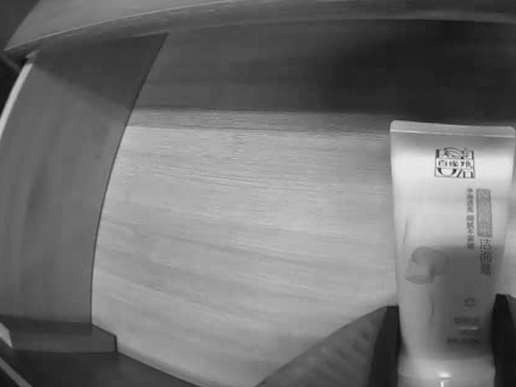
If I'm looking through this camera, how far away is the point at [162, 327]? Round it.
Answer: 27 centimeters
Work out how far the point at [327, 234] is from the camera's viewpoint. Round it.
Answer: 23 centimeters
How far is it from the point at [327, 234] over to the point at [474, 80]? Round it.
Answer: 14 centimeters
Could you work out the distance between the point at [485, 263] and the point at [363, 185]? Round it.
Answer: 13 centimeters
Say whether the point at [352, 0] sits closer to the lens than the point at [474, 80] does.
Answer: yes
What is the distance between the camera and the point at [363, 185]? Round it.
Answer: 23 centimeters
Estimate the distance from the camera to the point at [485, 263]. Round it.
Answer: 11 centimeters
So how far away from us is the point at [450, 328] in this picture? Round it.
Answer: 11 centimeters
